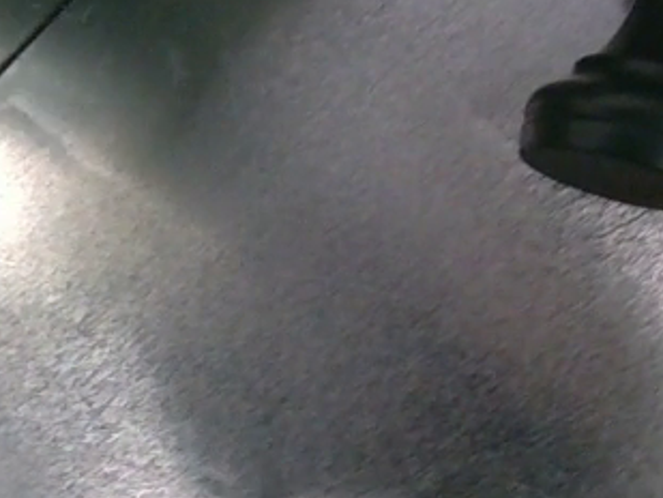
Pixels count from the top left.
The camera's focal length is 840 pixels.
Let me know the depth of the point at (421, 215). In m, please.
0.093 m

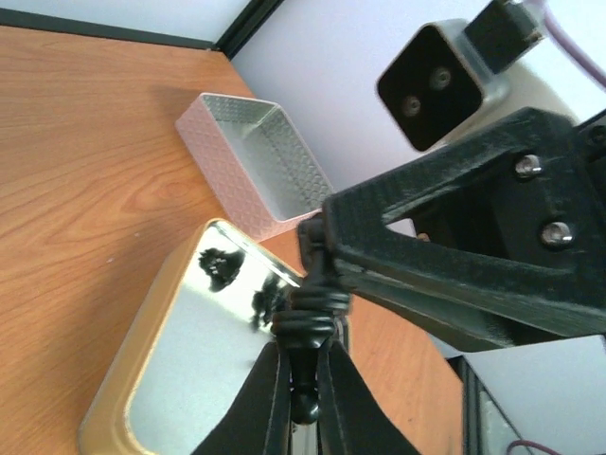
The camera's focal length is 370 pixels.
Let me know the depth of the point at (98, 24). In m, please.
0.441 m

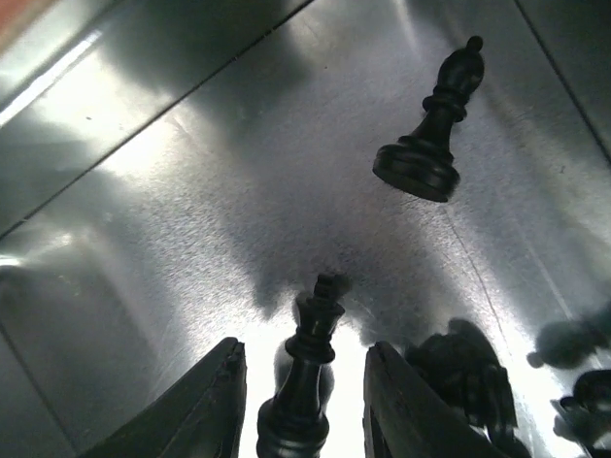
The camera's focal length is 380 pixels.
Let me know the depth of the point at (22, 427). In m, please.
0.136 m

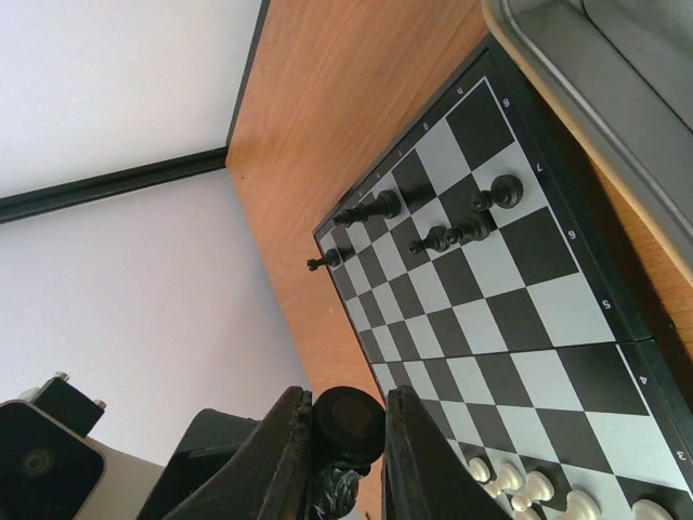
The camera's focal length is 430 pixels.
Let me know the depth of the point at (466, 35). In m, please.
0.209 m

